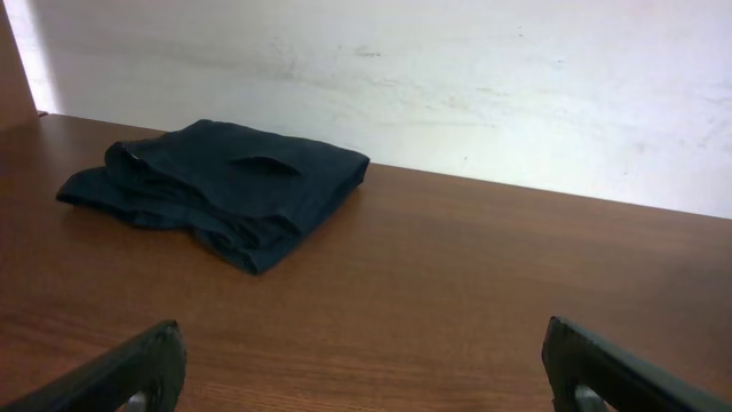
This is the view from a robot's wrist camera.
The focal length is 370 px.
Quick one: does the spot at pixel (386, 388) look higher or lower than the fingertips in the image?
In the image, the spot at pixel (386, 388) appears lower than the fingertips.
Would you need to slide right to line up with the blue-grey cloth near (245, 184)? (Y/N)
N
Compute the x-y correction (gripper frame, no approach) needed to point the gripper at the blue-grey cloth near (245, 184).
In the gripper's frame, pointing the fingers straight at the blue-grey cloth near (245, 184) calls for a shift of 141 mm left and 94 mm down.
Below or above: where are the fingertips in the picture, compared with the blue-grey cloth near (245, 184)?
In the picture, the fingertips are below the blue-grey cloth near (245, 184).
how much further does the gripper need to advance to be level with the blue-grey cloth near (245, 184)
Along where the gripper points, the separation between its tips and the blue-grey cloth near (245, 184) is 325 mm.
